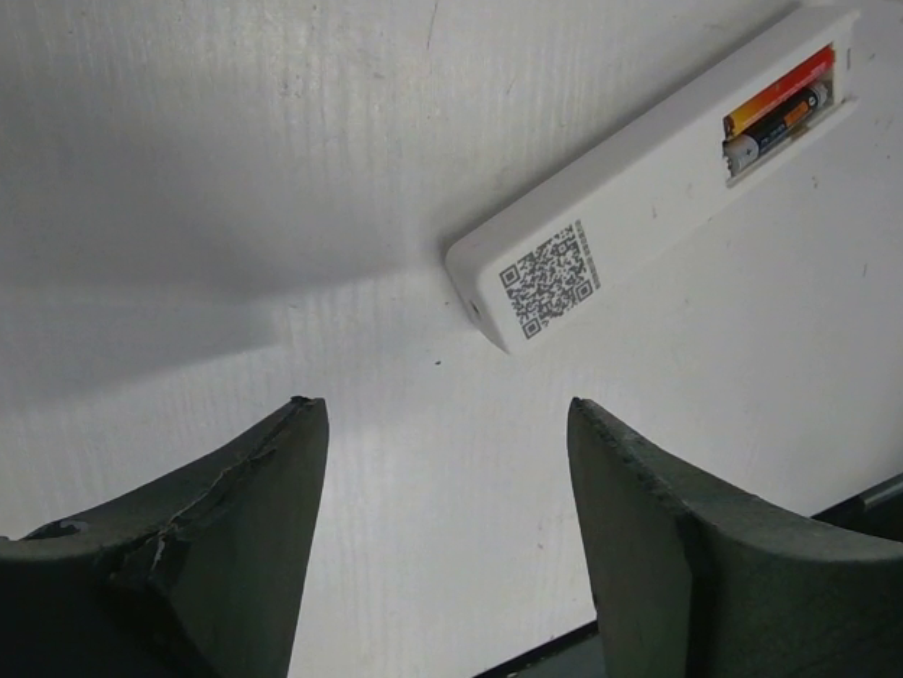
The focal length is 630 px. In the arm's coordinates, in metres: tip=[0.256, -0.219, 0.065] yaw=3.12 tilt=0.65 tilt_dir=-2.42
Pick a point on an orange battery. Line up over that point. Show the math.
Orange battery: at (819, 62)
Spot straight below the gripper: (374, 342)
Error right in the picture ≈ 0.145 m
Error up in the picture ≈ 0.074 m
Picture right, in the arm's axes = (cos(yaw), sin(yaw)) = (cos(3.12), sin(3.12)) = (-1.000, 0.022)
Picture up, in the arm's axes = (-sin(yaw), cos(yaw)) = (-0.022, -1.000)
Move = error right × picture right + error up × picture up = 0.145 × (-1.000, 0.022) + 0.074 × (-0.022, -1.000) = (-0.147, -0.071) m
Goal = tip + move = (0.256, -0.219) + (-0.147, -0.071) = (0.109, -0.290) m
Length of the move = √((-0.147)² + (-0.071)²) = 0.163 m
Lined up before moving (within 0.02 m)? 0.163 ≥ 0.02, so no
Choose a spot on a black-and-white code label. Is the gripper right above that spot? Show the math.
Black-and-white code label: at (552, 281)
Spot straight below the gripper: (374, 342)
Error right in the picture ≈ 0.047 m
Error up in the picture ≈ 0.018 m
Picture right, in the arm's axes = (cos(yaw), sin(yaw)) = (cos(3.12), sin(3.12)) = (-1.000, 0.022)
Picture up, in the arm's axes = (-sin(yaw), cos(yaw)) = (-0.022, -1.000)
Move = error right × picture right + error up × picture up = 0.047 × (-1.000, 0.022) + 0.018 × (-0.022, -1.000) = (-0.047, -0.017) m
Goal = tip + move = (0.256, -0.219) + (-0.047, -0.017) = (0.209, -0.236) m
Length of the move = √((-0.047)² + (-0.017)²) = 0.050 m
Lined up (within 0.02 m)? 0.050 ≥ 0.02, so no
